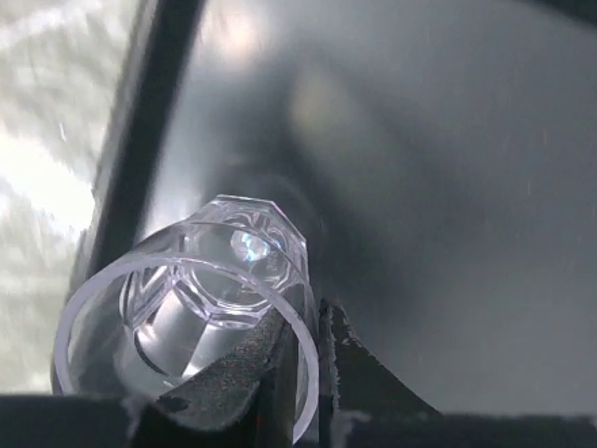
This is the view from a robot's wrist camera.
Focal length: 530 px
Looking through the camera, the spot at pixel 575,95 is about 0.220 m away.
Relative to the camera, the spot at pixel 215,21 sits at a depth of 0.203 m.
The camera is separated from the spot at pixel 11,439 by 0.033 m.
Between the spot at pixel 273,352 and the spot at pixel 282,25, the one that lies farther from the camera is the spot at pixel 282,25.
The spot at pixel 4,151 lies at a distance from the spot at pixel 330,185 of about 0.126 m.
